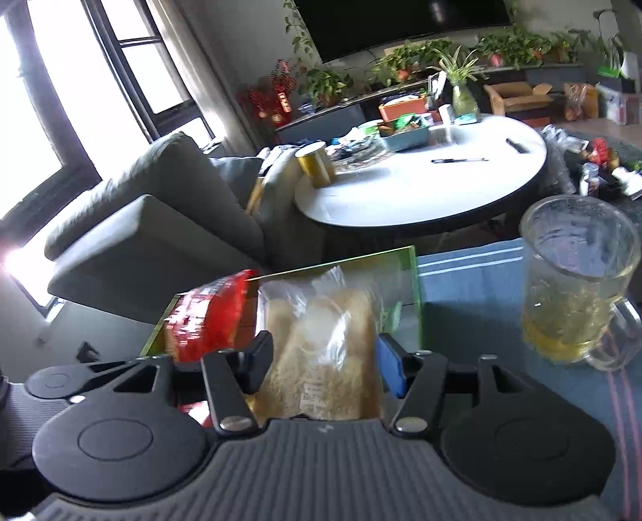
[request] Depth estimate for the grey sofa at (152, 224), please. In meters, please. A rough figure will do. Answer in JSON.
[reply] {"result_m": 0.42}
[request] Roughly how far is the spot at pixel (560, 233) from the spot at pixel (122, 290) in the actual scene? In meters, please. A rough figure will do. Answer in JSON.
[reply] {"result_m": 0.78}
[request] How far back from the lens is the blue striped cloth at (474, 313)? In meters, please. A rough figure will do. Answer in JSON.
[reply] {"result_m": 0.24}
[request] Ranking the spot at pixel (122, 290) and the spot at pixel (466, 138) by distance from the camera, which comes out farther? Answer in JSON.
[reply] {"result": "spot at pixel (466, 138)"}
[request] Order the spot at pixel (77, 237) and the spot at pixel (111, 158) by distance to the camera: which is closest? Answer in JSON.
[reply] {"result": "spot at pixel (77, 237)"}
